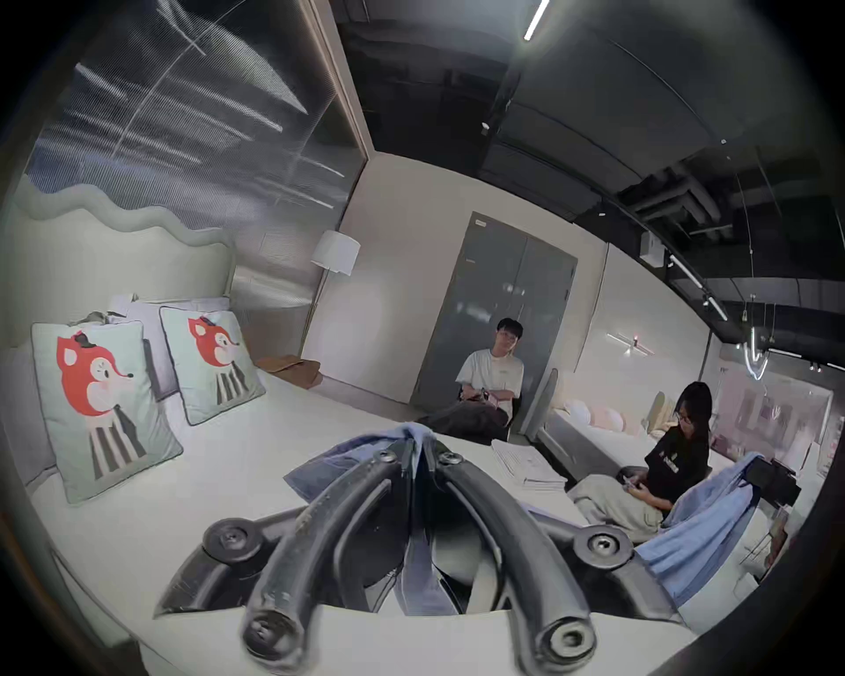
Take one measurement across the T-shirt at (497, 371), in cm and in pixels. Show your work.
Actual size ≈ 45.7 cm
Opposite edges: (463, 365), (522, 377)
Size in the image = √((522 - 463)² + (377 - 365)²) = 60 px
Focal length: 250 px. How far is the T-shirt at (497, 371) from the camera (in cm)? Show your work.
Depth = focal length × actual size / size in the image = 250 × 45.7 / 60 = 190.4 cm
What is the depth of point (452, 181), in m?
2.527
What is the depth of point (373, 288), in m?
2.633
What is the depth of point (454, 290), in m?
2.675
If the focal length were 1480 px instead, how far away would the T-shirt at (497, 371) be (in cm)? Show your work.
Depth = focal length × actual size / size in the image = 1480 × 45.7 / 60 = 1127.3 cm
